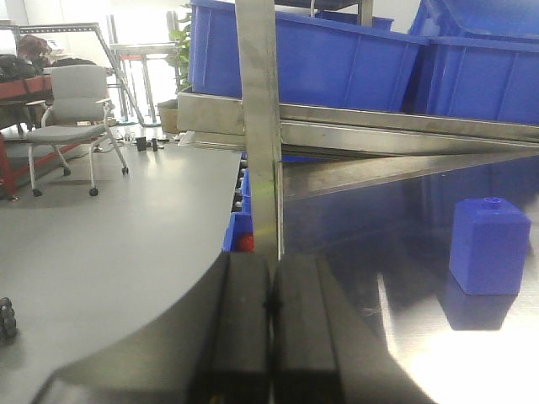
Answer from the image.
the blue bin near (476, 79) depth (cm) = 79.1
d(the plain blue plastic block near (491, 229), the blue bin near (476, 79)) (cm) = 56.3
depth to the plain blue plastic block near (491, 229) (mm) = 331
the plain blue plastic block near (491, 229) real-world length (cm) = 8.1
